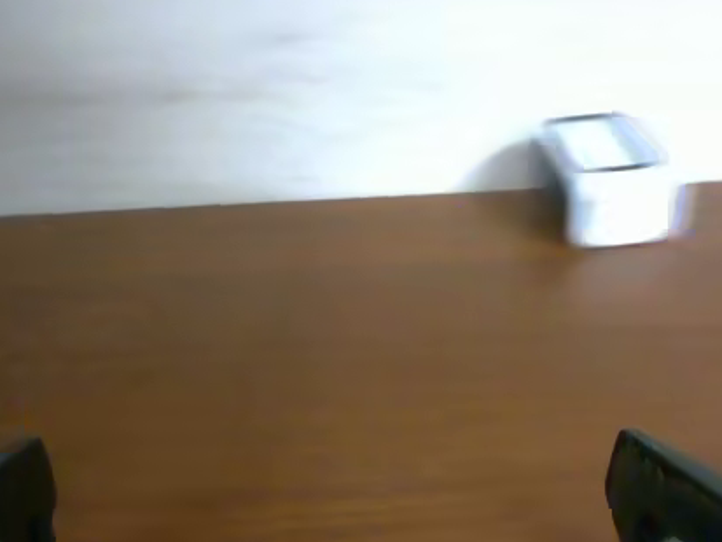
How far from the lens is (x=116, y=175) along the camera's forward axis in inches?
23.91

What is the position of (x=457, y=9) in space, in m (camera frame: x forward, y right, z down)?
(0.543, 0.091, -0.250)

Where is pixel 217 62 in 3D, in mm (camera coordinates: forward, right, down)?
(554, -143, -208)

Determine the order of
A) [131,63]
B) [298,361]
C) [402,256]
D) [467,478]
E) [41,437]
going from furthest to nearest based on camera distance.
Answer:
[131,63], [402,256], [298,361], [41,437], [467,478]

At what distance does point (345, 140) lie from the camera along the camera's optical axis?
1.970 ft

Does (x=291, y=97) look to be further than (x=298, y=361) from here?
Yes

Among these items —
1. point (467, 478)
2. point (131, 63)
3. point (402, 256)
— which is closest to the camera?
point (467, 478)

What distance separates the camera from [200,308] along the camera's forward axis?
0.449 meters

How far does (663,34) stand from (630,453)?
0.595m

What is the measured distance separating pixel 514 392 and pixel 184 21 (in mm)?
449

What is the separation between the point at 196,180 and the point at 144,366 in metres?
0.283

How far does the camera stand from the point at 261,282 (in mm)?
482

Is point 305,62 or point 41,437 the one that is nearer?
point 41,437

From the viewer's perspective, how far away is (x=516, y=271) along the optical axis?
0.485 m

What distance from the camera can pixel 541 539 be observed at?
0.272 metres

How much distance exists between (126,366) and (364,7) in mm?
388

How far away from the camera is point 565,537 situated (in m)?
0.273

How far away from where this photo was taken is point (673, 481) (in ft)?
0.268

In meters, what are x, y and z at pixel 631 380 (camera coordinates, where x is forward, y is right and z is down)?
(0.366, 0.171, 0.069)

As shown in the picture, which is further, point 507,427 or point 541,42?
point 541,42

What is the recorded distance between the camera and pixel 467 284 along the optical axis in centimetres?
47.1

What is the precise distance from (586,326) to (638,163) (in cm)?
18.2

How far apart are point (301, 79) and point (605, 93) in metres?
0.312
